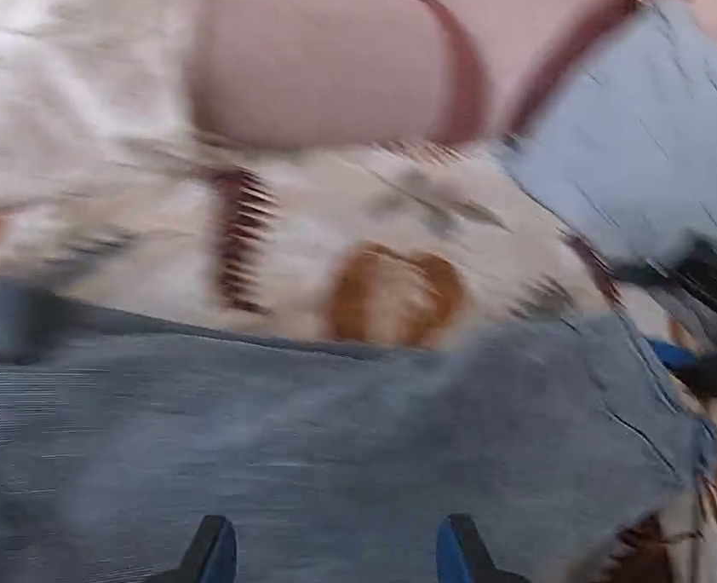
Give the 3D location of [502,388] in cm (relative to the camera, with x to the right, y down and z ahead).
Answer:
(8.1, 5.2, 28.1)

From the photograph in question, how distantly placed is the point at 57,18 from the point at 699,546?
628mm

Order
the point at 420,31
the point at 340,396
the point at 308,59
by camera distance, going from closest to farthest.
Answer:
the point at 340,396 < the point at 308,59 < the point at 420,31

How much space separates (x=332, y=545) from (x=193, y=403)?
9.3 centimetres

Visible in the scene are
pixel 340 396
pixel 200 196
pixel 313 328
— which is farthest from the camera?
pixel 200 196

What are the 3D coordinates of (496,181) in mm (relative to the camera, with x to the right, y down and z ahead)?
(176, -146, 653)

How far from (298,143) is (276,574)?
0.478 meters

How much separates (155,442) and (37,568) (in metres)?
0.079

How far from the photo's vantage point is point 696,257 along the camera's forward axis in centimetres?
25.2

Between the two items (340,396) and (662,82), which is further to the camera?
(662,82)

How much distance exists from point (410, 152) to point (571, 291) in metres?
0.275

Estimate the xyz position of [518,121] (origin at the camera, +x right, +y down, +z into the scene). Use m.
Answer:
(0.237, -0.261, 0.732)

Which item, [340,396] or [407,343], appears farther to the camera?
[407,343]

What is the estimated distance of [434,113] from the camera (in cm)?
66.9

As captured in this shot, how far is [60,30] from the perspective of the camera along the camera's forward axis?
13.01 inches

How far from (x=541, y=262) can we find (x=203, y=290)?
0.336 m

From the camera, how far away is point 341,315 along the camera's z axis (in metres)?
0.354

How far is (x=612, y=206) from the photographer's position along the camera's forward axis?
0.600 m

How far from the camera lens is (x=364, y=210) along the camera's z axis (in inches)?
19.10

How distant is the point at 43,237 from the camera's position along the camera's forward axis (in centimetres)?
32.9

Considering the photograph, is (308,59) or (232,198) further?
(308,59)

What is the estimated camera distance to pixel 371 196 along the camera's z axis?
514mm

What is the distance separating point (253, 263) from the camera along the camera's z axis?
372 mm
